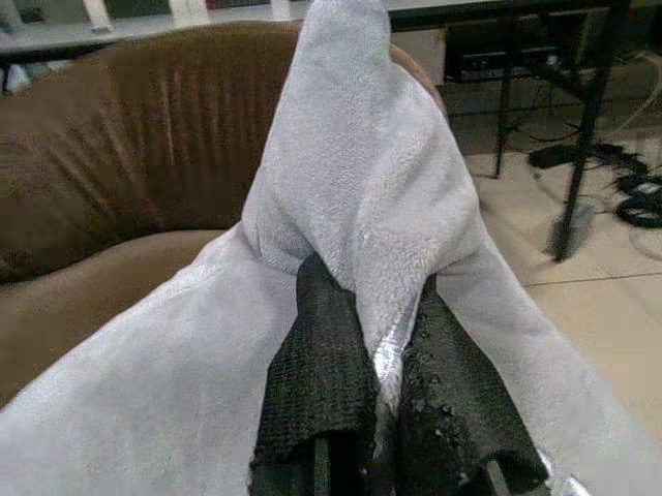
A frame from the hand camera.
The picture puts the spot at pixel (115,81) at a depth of 31.9 in.
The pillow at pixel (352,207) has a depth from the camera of 3.5 in.
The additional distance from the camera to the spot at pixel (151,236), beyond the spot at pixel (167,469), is 30.8 in.
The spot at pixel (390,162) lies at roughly 3.6 in from the camera.
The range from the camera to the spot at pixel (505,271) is 4.4 in.
